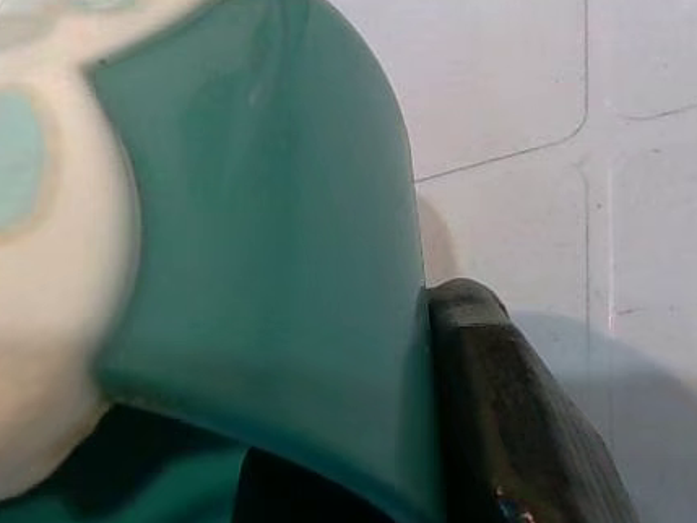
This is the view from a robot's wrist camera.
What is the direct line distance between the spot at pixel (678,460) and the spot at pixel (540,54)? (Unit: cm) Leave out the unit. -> 12.6
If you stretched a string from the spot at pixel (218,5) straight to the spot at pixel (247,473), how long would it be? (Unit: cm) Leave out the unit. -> 5.2
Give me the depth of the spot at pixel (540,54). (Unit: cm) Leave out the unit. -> 19.5
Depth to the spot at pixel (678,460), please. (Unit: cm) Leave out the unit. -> 11.7
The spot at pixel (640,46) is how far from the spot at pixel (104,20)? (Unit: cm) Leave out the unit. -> 15.2
